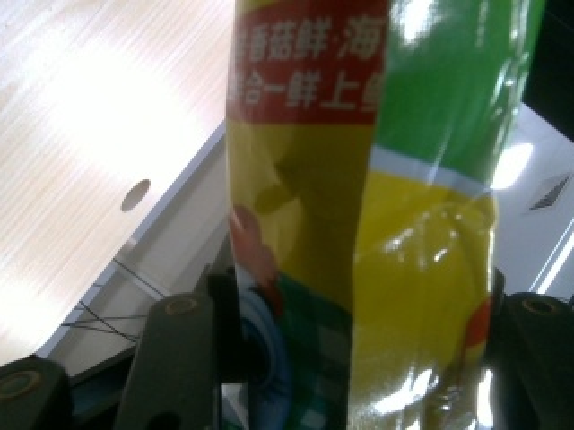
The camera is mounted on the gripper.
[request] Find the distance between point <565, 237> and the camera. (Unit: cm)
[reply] The camera is 248.6 cm from point <565, 237>.
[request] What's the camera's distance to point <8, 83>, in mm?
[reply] 227 mm from the camera.
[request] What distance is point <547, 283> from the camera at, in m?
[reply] 2.446 m from the camera.
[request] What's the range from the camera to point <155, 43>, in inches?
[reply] Depth: 12.8 in.
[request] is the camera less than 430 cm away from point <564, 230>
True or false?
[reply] true
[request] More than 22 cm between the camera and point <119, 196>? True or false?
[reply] true
